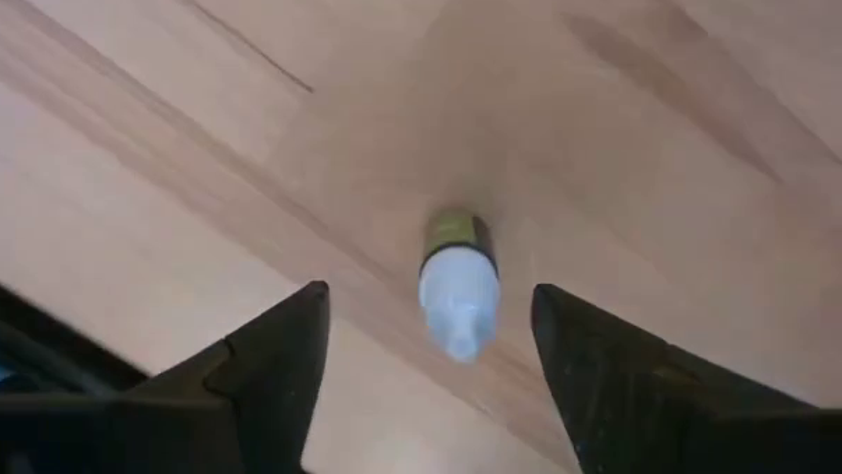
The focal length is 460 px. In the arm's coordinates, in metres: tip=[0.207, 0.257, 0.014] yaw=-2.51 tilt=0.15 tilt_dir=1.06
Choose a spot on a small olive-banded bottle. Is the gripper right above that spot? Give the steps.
Small olive-banded bottle: at (454, 281)
Spot straight below the gripper: (439, 301)
Error right in the picture ~ 0.003 m
Error up in the picture ~ 0.011 m
Picture right, in the arm's axes = (cos(yaw), sin(yaw)) = (cos(-2.51), sin(-2.51)) = (-0.807, -0.590)
Picture up, in the arm's axes = (-sin(yaw), cos(yaw)) = (0.590, -0.807)
Move = error right * picture right + error up * picture up = 0.003 * (-0.807, -0.590) + 0.011 * (0.590, -0.807) = (0.004, -0.011) m
Goal = tip + move = (0.207, 0.257) + (0.004, -0.011) = (0.211, 0.246) m
Length of the move = sqrt(0.004**2 + (-0.011)**2) = 0.012 m
Lined up (within 0.02 m)? 0.012 < 0.02, so yes
